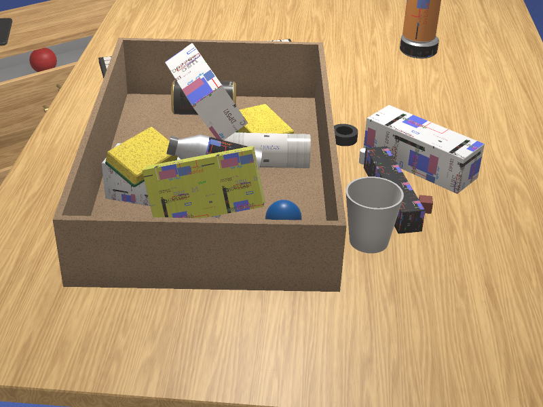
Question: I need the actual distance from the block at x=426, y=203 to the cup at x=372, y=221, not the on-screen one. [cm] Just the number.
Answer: 16

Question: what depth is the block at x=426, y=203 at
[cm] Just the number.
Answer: 135

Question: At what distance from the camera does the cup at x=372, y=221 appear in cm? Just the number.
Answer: 123

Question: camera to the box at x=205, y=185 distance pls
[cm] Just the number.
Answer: 124

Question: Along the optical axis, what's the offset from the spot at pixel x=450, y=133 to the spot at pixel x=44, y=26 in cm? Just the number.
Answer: 74

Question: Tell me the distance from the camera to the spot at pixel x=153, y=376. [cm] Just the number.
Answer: 106

